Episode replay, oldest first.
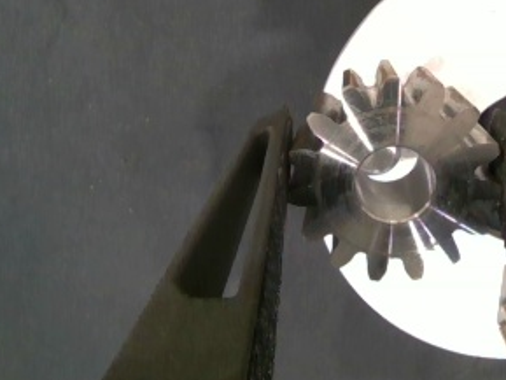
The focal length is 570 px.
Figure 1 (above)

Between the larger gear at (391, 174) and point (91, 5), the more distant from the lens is point (91, 5).
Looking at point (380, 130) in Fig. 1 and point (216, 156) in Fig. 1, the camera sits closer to point (380, 130) in Fig. 1.
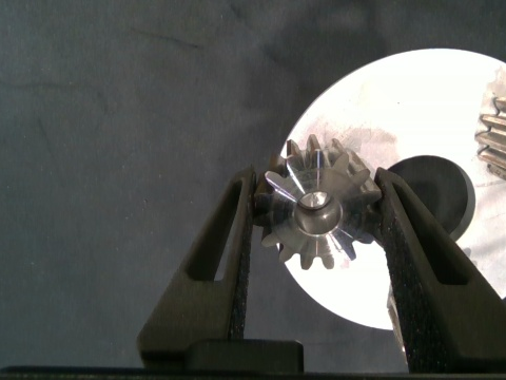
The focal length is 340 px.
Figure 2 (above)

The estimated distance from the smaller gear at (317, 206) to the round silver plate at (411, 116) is 6.8 centimeters.
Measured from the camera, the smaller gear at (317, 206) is 10.7 centimeters away.
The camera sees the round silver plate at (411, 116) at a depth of 13.9 centimeters.
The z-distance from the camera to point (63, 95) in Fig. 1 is 18.1 centimeters.
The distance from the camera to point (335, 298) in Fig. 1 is 19.5 centimeters.
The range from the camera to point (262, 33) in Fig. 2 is 14.2 centimeters.
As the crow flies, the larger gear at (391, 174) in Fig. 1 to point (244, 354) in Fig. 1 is 5.1 centimeters.
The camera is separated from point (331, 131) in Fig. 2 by 14.4 centimeters.
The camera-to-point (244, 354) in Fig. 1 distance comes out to 7.2 centimeters.
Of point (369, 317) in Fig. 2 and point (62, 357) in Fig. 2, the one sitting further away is point (62, 357) in Fig. 2.
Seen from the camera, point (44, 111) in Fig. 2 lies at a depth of 16.3 centimeters.
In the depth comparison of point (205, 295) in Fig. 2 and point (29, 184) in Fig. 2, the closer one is point (205, 295) in Fig. 2.
